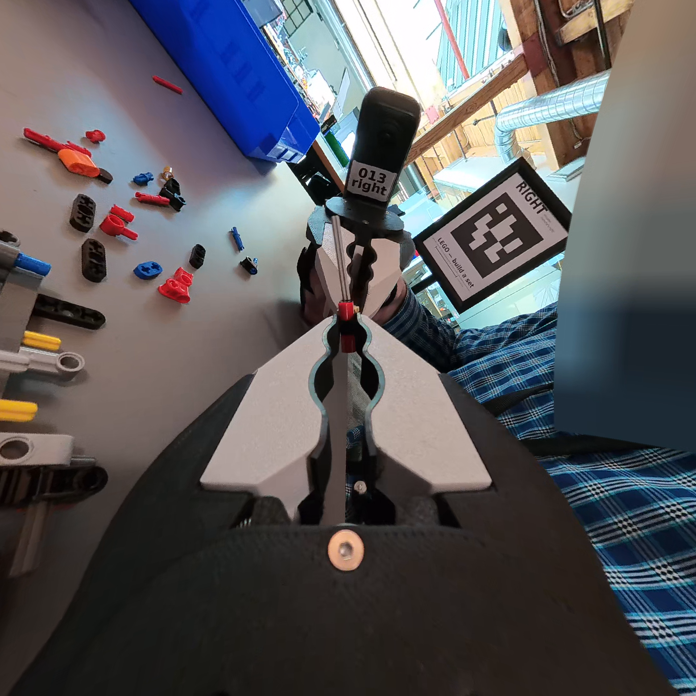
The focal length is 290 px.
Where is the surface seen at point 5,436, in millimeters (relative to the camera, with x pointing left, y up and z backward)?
(84, -22, -72)

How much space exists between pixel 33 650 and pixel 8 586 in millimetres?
17

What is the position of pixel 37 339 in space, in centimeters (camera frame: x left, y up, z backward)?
(10.2, 0.3, -9.5)

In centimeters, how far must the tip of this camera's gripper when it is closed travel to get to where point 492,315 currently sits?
409.0

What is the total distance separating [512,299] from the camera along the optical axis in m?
3.702

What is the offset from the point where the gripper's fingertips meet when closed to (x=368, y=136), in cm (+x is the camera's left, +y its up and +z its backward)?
(-1.6, 14.9, -7.6)

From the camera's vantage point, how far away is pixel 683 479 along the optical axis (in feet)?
0.571

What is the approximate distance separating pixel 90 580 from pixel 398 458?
6.0cm

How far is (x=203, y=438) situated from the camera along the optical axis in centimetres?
7.3

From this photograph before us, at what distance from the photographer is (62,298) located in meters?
0.119

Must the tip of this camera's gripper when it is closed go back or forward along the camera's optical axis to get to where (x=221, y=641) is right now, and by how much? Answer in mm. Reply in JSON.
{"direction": "back", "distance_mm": 112}

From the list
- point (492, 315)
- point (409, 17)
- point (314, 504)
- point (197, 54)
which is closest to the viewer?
point (314, 504)

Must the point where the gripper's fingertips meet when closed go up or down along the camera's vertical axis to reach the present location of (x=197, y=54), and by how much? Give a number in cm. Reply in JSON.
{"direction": "up", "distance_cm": 34.8}

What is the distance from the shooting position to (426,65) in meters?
4.489

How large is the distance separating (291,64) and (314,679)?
20.962ft

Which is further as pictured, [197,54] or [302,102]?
[302,102]

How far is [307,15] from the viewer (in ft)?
14.693

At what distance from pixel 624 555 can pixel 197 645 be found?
21.4 cm

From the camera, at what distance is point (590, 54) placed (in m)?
3.045

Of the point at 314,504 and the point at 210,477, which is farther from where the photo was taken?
the point at 314,504

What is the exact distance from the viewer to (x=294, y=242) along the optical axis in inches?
16.35

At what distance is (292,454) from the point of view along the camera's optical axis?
0.069m

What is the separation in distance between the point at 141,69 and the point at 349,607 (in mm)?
438

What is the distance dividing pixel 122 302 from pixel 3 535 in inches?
3.82

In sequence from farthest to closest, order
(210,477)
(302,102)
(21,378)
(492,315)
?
1. (492,315)
2. (302,102)
3. (21,378)
4. (210,477)

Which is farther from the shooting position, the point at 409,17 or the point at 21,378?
the point at 409,17

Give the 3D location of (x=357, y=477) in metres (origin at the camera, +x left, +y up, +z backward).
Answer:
(-0.008, -0.105, -0.237)
